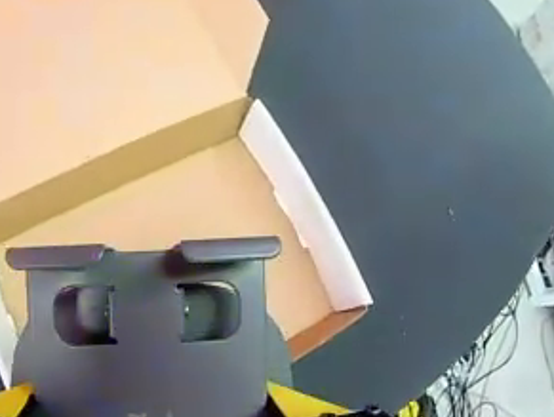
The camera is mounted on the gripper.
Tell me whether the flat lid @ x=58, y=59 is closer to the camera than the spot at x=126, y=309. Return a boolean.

False

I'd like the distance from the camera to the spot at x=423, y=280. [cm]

~28.9 cm.

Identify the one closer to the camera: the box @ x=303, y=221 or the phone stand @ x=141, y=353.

The phone stand.

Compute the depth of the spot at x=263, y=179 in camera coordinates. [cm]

~26.7 cm.

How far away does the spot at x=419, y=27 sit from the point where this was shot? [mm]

~377 mm.

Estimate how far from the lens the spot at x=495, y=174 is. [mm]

~350 mm.

